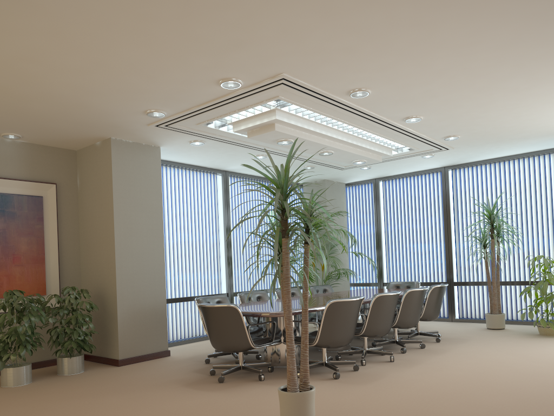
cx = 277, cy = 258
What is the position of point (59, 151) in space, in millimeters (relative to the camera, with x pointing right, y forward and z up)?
(-3084, 6758, 1520)

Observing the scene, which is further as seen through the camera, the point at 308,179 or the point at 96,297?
the point at 308,179

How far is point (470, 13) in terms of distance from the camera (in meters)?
3.55

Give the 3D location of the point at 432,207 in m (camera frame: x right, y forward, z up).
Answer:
(3.15, 9.66, 1.04)

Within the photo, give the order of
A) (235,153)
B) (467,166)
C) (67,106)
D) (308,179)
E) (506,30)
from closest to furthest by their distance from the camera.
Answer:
(506,30) → (67,106) → (235,153) → (467,166) → (308,179)

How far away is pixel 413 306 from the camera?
20.9 ft

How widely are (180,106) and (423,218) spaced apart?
6175 millimetres

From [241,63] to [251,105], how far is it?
3.62 feet

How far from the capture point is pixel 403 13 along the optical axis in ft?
11.5

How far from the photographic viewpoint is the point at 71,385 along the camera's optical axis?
17.4 feet

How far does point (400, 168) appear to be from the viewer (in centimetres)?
937

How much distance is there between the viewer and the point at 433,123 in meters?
6.37

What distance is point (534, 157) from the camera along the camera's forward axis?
848 centimetres

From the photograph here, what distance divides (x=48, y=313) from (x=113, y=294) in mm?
816

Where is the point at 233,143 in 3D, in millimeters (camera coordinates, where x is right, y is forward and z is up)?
(-620, 6873, 1662)

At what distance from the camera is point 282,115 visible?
18.4 ft

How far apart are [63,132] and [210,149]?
2.06 meters

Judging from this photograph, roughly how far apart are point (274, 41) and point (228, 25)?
0.44 meters

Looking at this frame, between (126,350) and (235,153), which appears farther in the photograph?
(235,153)

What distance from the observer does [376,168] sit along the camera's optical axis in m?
9.26

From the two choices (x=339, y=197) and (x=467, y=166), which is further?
(x=339, y=197)

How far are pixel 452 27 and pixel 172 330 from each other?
605 cm

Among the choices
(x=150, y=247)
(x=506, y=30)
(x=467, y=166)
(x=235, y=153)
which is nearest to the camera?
(x=506, y=30)
